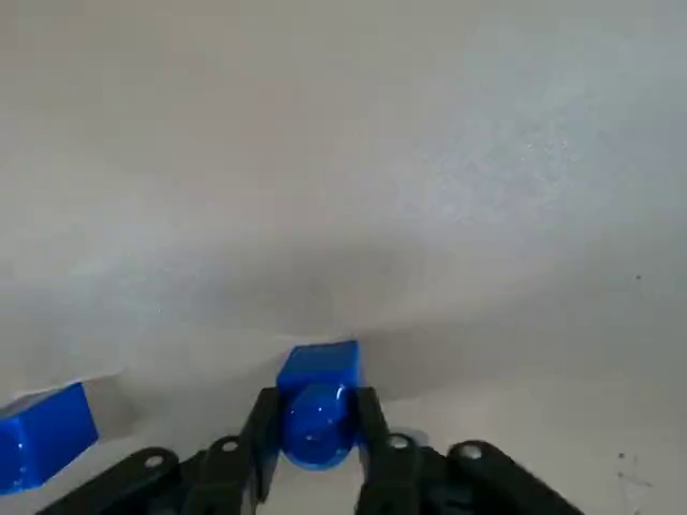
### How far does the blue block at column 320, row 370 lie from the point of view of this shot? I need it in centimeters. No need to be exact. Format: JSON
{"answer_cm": 15}

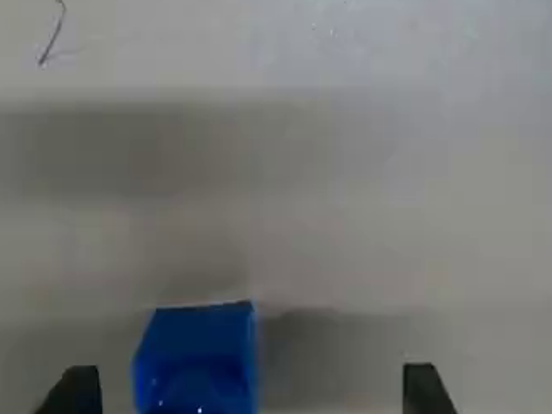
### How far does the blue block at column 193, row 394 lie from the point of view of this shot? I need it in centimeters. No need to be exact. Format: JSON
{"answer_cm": 15}

